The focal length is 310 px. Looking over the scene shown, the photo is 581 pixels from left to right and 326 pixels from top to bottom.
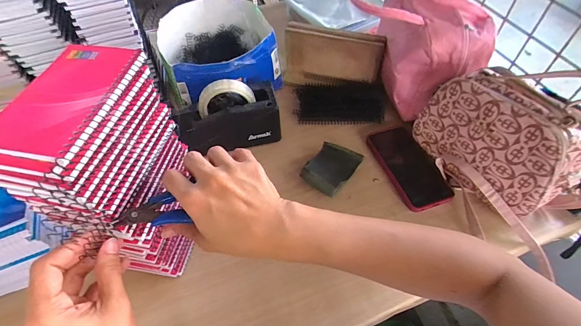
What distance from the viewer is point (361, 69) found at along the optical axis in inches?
24.81

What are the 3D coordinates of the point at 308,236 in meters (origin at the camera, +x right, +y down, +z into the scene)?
(0.015, 0.062, 0.261)

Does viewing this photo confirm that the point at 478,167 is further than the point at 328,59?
No

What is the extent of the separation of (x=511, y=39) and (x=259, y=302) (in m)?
0.617

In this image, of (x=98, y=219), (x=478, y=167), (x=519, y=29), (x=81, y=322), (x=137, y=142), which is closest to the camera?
(x=81, y=322)

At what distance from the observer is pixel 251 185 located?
0.269 meters

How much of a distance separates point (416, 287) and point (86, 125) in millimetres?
312

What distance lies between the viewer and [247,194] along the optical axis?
263 mm

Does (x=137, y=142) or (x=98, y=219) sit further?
(x=137, y=142)

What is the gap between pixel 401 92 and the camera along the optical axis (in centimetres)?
56.7

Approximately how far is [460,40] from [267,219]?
1.386 ft

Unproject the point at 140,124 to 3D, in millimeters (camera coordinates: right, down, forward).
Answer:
(-145, -37, 301)

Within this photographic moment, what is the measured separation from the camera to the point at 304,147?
578 millimetres

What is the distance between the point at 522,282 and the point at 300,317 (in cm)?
25.1

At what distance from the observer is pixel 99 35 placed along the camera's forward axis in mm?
516

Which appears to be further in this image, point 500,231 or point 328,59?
point 328,59

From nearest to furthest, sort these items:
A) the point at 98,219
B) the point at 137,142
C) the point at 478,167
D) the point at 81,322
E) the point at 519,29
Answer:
the point at 81,322 → the point at 98,219 → the point at 137,142 → the point at 478,167 → the point at 519,29

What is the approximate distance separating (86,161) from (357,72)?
533 millimetres

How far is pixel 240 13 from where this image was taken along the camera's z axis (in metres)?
0.680

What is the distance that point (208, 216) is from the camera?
0.257 meters

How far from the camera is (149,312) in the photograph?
412 mm

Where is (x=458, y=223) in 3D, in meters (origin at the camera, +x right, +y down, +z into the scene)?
(0.261, 0.095, 0.482)

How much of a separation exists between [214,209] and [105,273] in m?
0.105
